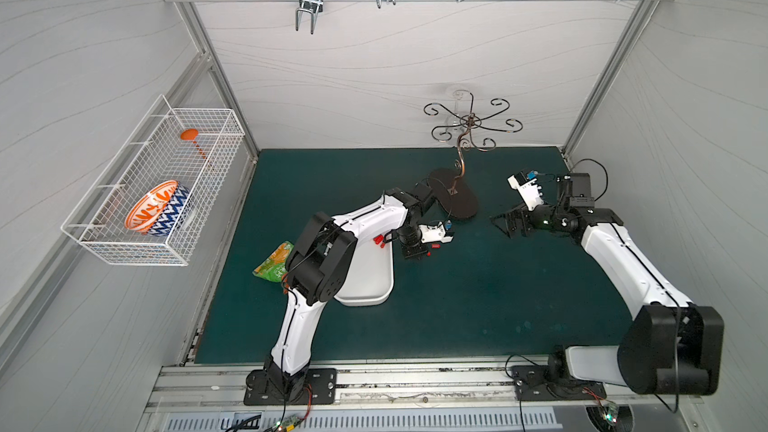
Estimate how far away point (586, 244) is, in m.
0.59
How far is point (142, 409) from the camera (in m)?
0.72
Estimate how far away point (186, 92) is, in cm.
82.4
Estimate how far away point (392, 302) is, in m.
0.87
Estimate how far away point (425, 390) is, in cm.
75.1
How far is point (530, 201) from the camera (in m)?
0.76
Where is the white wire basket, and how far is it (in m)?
(151, 203), 0.661 m
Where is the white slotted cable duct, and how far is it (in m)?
(537, 419), 0.718 m
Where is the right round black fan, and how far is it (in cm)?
(618, 429), 72.6 cm
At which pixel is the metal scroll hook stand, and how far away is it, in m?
(449, 186), 1.086 m
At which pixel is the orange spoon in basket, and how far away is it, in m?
(191, 134), 0.812 m
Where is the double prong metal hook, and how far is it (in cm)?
(311, 1), 79.4 cm
